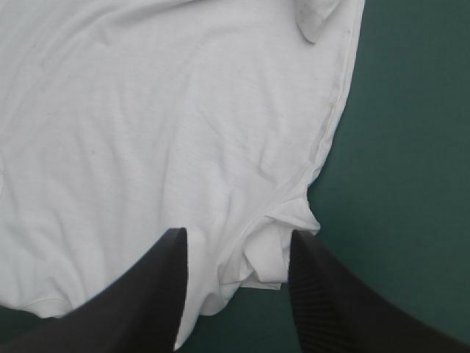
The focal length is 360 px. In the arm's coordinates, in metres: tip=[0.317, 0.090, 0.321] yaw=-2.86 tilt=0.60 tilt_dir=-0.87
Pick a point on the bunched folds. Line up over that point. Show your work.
Bunched folds: at (275, 254)
Where the gripper would land: (299, 238)
Gap right in the picture: about -0.022 m
Gap up in the picture: about -0.014 m
Picture right, in the arm's axes = (cos(yaw), sin(yaw)) = (cos(-2.86), sin(-2.86)) = (-0.961, -0.278)
Picture up, in the arm's axes = (-sin(yaw), cos(yaw)) = (0.278, -0.961)
Move = gap right * picture right + gap up * picture up = -0.022 * (-0.961, -0.278) + (-0.014) * (0.278, -0.961) = (0.017, 0.020) m
New position = tip + move = (0.317, 0.090) + (0.017, 0.020) = (0.334, 0.110) m
Length of the move = sqrt(0.017^2 + 0.020^2) = 0.026 m
Lined up already (within 0.02 m)? 0.026 >= 0.02, so no
